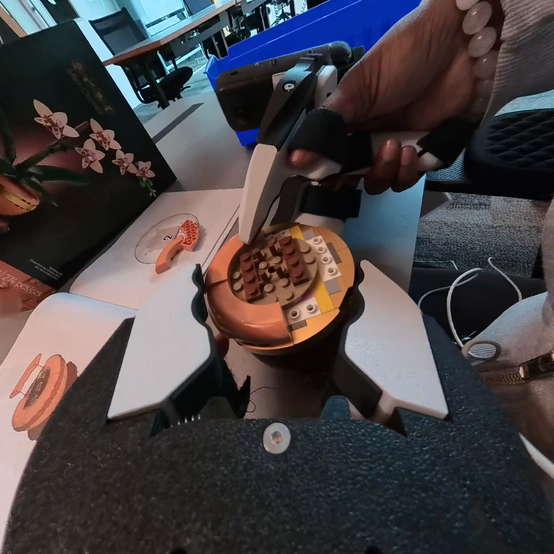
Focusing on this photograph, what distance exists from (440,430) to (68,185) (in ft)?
1.280

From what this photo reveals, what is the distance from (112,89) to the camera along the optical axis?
0.290m

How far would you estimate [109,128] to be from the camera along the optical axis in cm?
29.7

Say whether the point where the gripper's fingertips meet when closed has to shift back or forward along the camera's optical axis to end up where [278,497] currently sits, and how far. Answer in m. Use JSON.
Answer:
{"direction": "back", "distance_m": 0.102}

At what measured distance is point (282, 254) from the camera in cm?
12.6

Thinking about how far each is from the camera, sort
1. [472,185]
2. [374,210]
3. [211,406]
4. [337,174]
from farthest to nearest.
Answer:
[472,185]
[374,210]
[337,174]
[211,406]

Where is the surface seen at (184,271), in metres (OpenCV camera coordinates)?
(-0.045, -0.003, 0.115)

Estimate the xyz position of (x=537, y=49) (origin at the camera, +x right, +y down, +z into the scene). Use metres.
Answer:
(0.128, -0.112, 0.115)

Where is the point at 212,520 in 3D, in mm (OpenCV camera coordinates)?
(-11, 41, 39)

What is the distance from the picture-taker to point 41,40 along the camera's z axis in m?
0.232

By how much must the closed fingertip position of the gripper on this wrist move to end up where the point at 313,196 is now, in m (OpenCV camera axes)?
(0.029, -0.056, 0.043)

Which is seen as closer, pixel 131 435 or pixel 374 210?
pixel 131 435

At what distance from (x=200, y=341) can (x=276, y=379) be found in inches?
3.77

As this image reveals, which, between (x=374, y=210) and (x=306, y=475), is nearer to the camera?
(x=306, y=475)

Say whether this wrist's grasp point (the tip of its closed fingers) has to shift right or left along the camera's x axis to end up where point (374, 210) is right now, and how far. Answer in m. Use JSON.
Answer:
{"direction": "right", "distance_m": 0.094}

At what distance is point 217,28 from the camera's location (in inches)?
85.52

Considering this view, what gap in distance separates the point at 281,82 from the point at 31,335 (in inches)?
12.77

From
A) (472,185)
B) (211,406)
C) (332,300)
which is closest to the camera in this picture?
(211,406)

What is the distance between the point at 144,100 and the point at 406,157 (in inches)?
135.30

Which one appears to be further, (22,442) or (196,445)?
(22,442)

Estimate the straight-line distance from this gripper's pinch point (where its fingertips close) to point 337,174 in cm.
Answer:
8.9

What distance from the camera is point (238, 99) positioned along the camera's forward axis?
0.199m

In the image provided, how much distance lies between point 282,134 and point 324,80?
5.8cm

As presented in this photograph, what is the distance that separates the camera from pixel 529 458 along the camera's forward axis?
5.0cm

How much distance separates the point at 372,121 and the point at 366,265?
100 mm

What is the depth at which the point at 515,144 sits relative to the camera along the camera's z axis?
0.237 metres

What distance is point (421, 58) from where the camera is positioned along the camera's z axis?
0.406 feet
